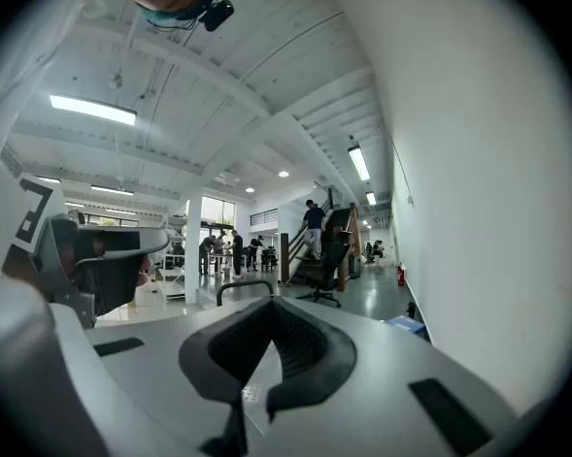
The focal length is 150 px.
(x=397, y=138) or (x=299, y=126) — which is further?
(x=299, y=126)

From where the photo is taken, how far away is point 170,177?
267.3 cm

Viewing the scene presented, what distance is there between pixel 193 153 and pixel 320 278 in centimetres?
293.2

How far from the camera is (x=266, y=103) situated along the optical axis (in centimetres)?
140.0

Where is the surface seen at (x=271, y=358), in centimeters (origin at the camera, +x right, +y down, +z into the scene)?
(-10.1, 106.2, 96.8)

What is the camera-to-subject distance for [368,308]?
1714mm

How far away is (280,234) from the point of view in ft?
11.847

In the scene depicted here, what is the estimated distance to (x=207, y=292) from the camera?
8.362 feet

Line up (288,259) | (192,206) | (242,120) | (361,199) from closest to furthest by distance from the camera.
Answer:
(242,120) → (192,206) → (288,259) → (361,199)

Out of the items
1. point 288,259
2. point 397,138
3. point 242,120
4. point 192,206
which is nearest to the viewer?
point 397,138

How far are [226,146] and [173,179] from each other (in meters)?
1.884

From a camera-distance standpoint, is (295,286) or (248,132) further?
(295,286)

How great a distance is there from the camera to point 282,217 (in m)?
3.745

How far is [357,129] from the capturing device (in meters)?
1.853

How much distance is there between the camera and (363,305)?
1830mm

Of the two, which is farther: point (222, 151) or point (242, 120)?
point (222, 151)

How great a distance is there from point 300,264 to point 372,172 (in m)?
2.884

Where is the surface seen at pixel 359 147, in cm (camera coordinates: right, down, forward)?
(105.9, -113.1, 181.9)

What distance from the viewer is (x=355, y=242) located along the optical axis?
394.9 cm

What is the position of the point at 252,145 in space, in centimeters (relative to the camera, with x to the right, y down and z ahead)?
(-47.0, -122.3, 192.9)

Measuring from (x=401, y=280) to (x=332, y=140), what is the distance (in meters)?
2.855

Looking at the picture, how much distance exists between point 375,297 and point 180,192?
5061 mm

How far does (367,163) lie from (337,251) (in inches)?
83.28
